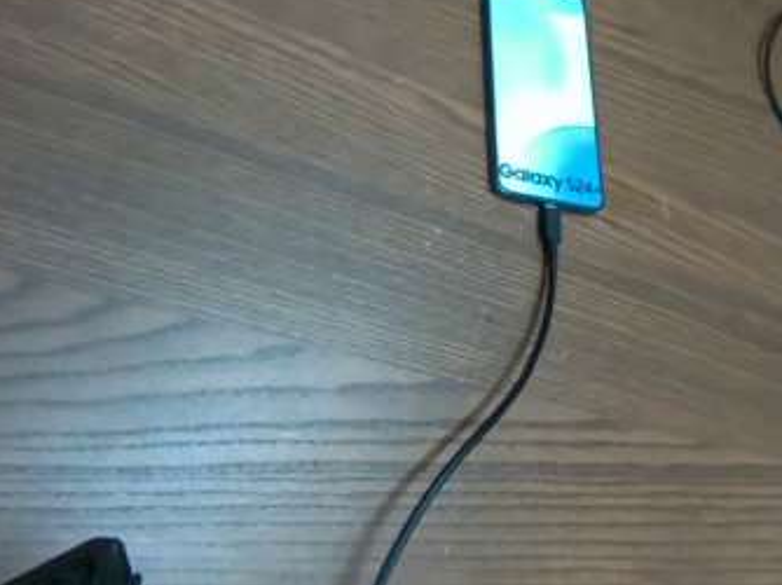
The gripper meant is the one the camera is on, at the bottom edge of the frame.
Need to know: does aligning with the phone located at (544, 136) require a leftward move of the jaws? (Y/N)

N

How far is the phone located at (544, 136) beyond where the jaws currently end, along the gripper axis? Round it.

Something like 0.38m.

